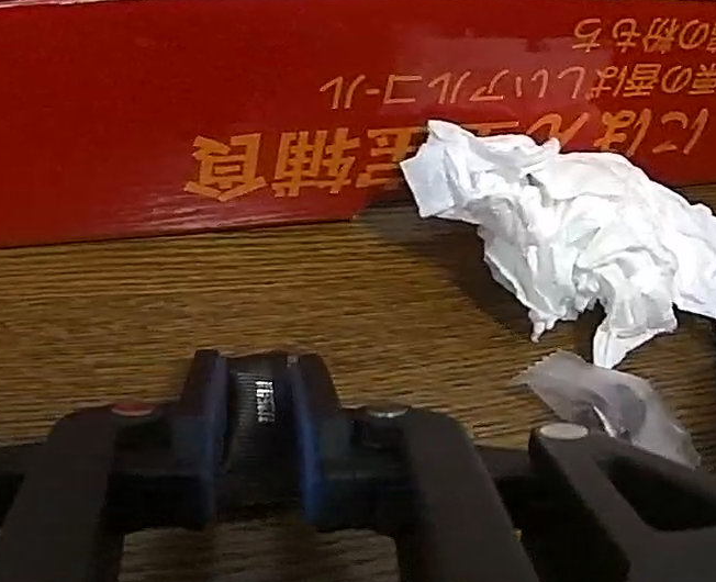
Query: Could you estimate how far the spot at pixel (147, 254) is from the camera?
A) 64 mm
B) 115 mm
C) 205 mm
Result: C
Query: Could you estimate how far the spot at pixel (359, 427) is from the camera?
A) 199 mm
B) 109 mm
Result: B
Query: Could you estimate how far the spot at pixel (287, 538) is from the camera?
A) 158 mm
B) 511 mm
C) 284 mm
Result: A
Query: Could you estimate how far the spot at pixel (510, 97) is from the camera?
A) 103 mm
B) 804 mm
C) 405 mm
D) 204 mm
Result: D
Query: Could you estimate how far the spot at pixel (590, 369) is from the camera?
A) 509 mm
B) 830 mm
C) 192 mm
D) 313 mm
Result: C
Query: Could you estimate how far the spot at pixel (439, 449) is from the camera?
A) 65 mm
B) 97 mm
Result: B
